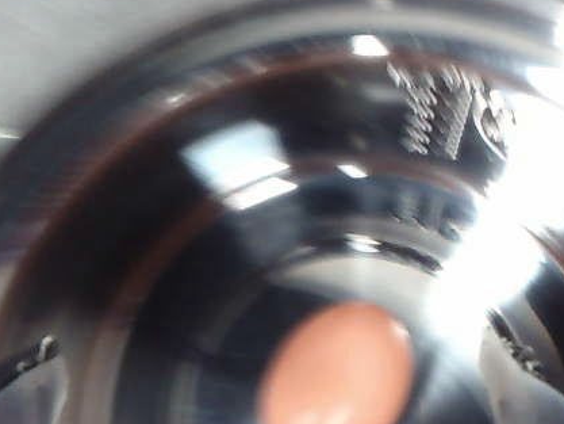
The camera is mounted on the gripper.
Of the two, the surface at <75, 45> and the pinkish egg @ <336, 386>, which is closest to the camera? Format: JSON
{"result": "pinkish egg @ <336, 386>"}

Tell me how far it is between the surface at <16, 294> and the pinkish egg @ <336, 386>. Answer in centimeters. Format: JSON
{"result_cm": 9.8}

Which is farther out, the surface at <39, 134> or the surface at <233, 207>? Format: JSON
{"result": "surface at <233, 207>"}

